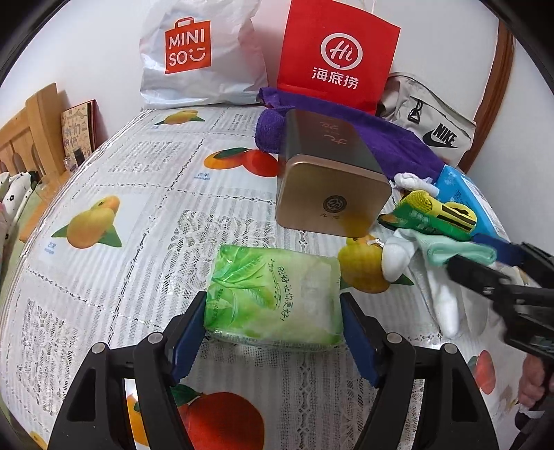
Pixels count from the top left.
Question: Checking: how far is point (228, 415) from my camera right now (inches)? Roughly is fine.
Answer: 3 inches

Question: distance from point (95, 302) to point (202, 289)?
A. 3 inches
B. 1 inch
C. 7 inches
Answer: A.

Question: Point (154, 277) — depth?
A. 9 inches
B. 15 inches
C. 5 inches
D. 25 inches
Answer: C.

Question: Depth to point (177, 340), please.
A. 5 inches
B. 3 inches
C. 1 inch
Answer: B.

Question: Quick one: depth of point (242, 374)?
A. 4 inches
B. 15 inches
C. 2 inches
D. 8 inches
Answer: A.

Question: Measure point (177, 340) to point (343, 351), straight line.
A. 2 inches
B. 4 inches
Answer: B.

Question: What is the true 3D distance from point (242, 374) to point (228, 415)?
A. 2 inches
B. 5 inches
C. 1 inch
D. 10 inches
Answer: C.

